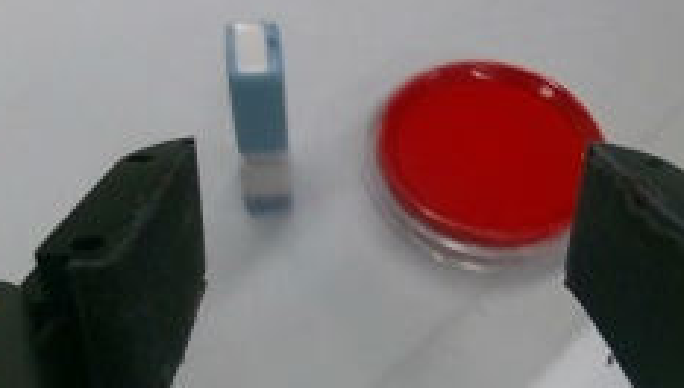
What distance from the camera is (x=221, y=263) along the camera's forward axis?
197mm

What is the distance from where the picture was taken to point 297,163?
0.721 feet

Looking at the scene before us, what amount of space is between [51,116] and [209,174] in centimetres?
6.4

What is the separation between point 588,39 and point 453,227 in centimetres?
12.2

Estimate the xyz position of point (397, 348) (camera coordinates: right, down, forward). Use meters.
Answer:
(0.016, 0.045, 0.182)

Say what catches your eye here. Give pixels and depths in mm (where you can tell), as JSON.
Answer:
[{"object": "small blue-and-white stamp", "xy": [259, 116], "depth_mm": 179}, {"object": "clear dish", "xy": [485, 160]}]

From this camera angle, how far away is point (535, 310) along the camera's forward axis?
0.190m

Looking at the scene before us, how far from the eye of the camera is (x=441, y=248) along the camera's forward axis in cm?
19.5

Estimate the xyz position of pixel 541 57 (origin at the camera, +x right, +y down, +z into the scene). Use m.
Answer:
(0.078, -0.053, 0.254)

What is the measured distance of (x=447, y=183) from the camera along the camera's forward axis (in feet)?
0.658

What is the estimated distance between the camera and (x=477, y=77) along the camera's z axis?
22.6 centimetres

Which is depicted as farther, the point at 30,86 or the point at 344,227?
the point at 30,86

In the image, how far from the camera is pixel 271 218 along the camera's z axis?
0.677 feet

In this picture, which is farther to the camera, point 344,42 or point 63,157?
point 344,42

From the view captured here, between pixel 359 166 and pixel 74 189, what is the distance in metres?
0.095

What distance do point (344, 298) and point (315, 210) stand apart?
0.033 m

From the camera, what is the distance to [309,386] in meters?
0.174

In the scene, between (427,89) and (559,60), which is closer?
(427,89)
